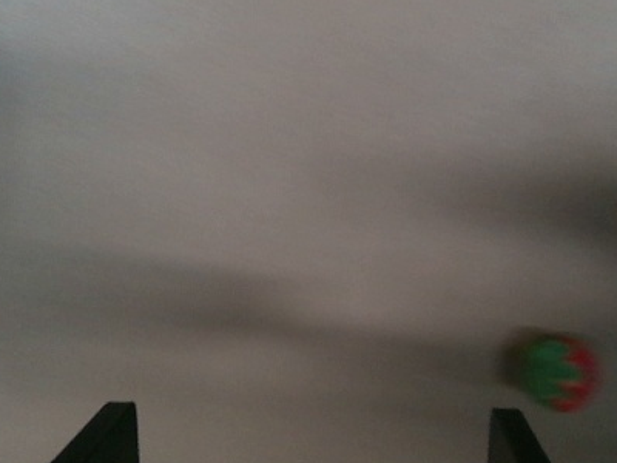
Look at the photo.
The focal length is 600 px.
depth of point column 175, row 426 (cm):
26.5
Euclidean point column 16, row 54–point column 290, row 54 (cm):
10.4
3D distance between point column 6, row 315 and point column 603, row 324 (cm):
25.3
